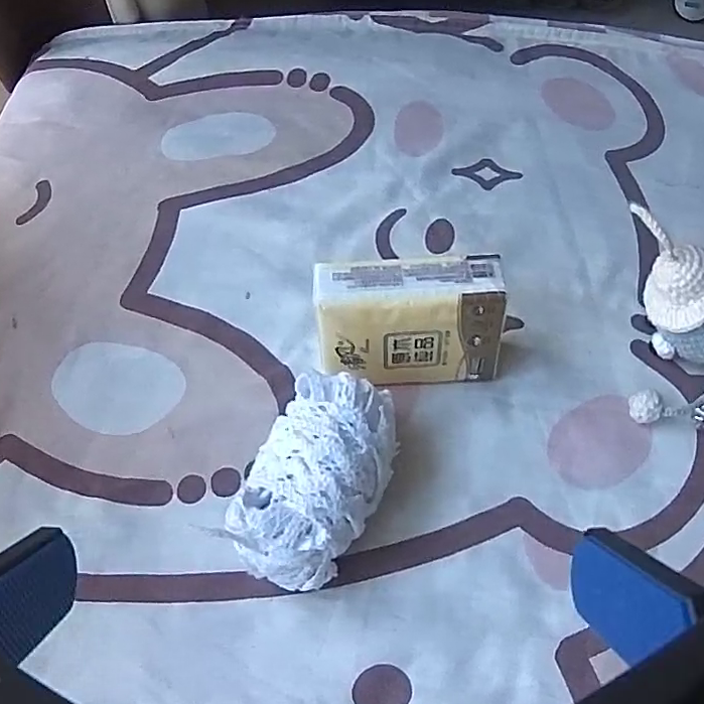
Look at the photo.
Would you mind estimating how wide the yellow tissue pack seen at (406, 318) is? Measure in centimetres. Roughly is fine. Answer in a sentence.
I'd estimate 7 cm.
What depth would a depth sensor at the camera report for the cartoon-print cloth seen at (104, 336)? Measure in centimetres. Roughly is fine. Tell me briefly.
Depth: 34 cm.
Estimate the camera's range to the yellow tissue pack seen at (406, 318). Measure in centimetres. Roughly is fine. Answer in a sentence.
It's about 28 cm away.
